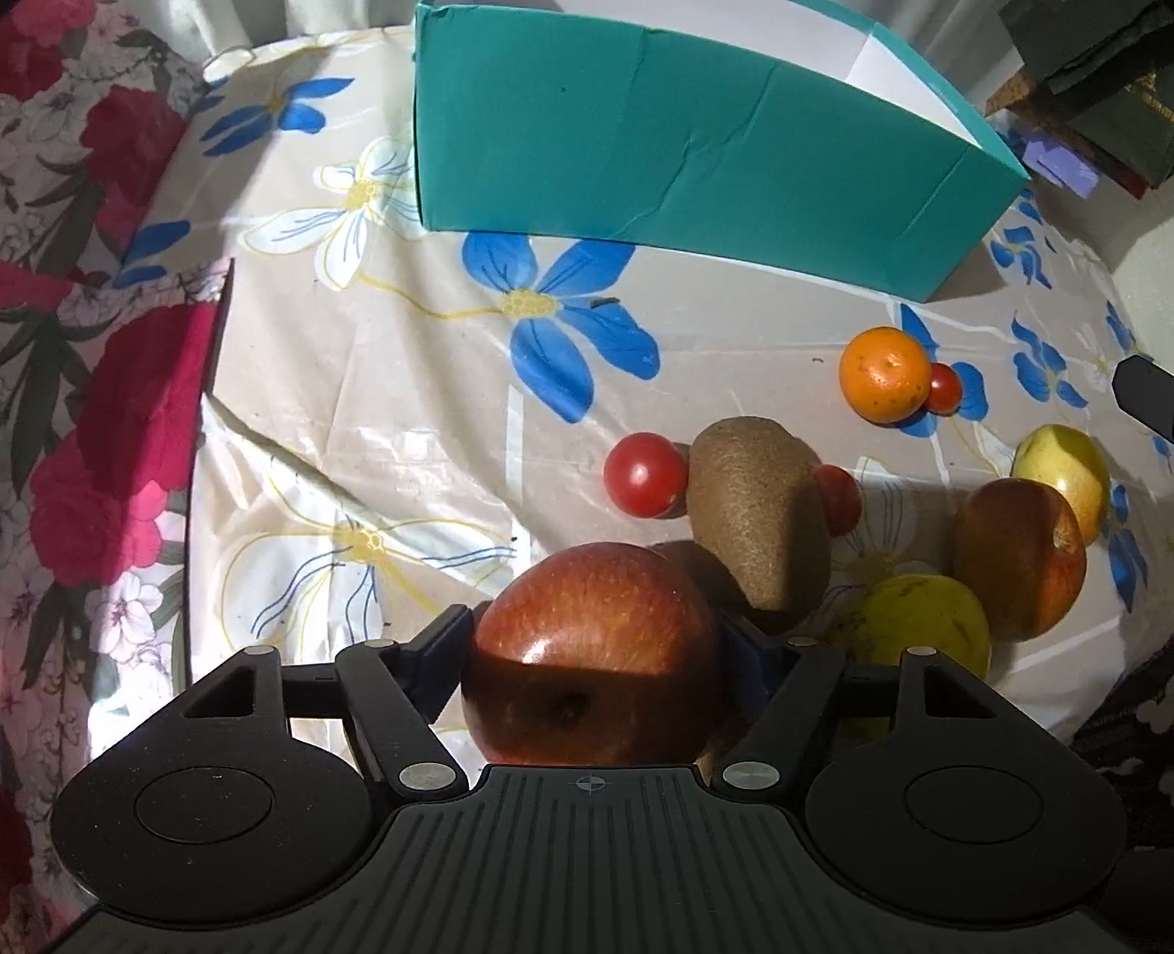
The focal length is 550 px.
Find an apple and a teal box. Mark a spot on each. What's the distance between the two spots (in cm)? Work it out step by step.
Apple: at (593, 660), depth ≈ 10.6 cm
Teal box: at (784, 133), depth ≈ 17.4 cm
Gap in the image plane ≈ 18.9 cm
Depth gap = 17.4 − 10.6 = 6.8 cm
Straight-line distance = √(gap in the image plane² + depth gap²) = √(18.9² + 6.8²) = 20.1 cm
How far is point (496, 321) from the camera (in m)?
0.208
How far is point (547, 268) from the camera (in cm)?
22.3
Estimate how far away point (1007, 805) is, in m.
0.044
